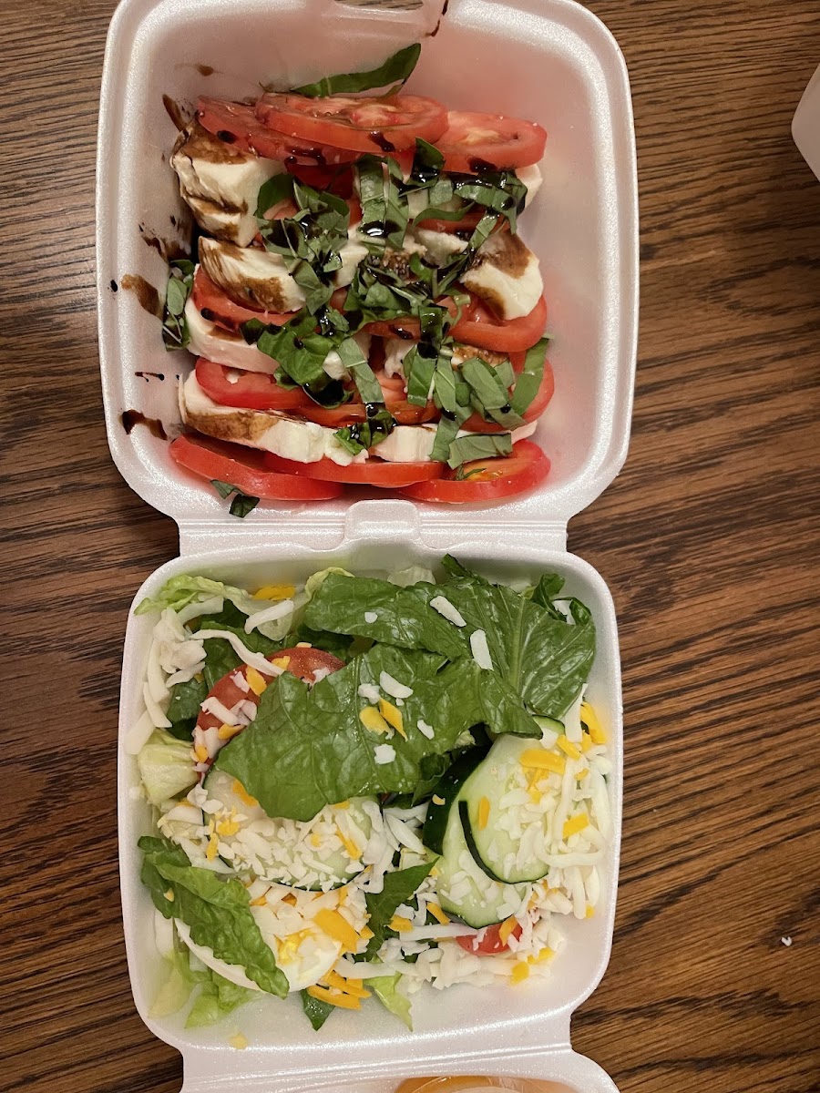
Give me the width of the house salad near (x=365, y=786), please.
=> 16.4 cm
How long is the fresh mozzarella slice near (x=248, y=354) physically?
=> 6.4 cm
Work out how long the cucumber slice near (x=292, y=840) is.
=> 6.0 cm
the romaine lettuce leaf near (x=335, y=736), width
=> 7.4 cm
